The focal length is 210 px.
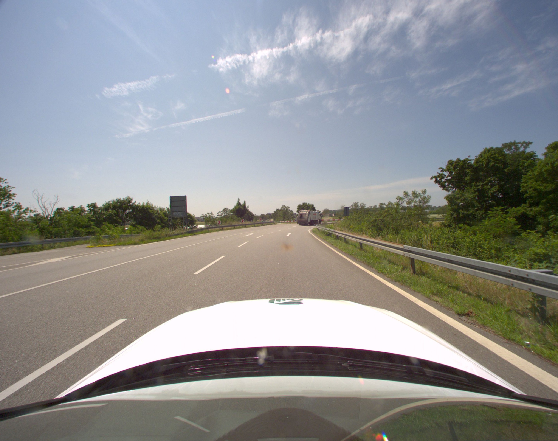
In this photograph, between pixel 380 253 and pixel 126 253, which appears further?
pixel 126 253

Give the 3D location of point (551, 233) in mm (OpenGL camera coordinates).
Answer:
(8361, -426, -6493)

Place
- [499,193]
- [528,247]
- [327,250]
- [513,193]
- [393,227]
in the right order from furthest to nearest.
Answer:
[499,193]
[513,193]
[393,227]
[327,250]
[528,247]

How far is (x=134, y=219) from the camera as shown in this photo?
3729 cm

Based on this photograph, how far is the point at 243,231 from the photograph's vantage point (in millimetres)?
28414

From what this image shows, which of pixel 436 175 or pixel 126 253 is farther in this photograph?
pixel 436 175

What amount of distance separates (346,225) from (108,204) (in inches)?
1489

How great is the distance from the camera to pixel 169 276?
19.1 feet

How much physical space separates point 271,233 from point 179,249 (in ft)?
42.6

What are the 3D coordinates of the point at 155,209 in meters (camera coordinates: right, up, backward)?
(-25.87, 2.00, -42.52)

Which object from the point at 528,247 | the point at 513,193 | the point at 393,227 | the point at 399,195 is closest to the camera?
the point at 528,247

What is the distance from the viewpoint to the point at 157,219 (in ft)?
132

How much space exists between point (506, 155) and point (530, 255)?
4080cm

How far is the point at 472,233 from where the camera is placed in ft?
29.7

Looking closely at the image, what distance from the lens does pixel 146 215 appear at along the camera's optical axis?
3799 cm

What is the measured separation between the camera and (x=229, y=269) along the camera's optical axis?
6556 millimetres

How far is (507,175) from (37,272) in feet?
171

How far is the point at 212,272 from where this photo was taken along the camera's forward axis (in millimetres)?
6076

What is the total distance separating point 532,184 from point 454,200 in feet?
38.6

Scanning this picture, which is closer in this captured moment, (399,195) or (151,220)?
(399,195)

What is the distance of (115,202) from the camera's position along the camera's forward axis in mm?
34597

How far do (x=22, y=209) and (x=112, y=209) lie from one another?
1449 cm

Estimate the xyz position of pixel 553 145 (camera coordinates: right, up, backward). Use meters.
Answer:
(26.56, 7.19, -20.48)
